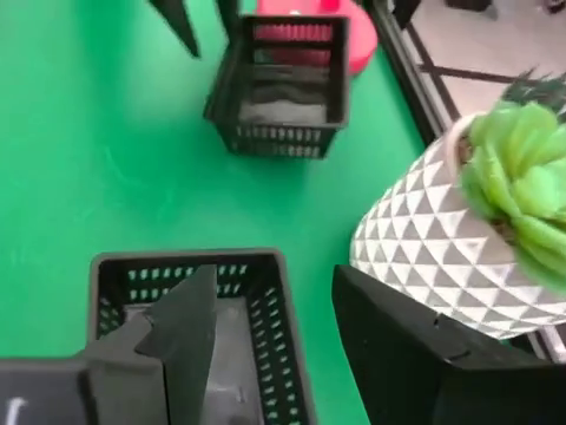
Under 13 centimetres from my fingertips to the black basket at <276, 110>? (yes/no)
No.

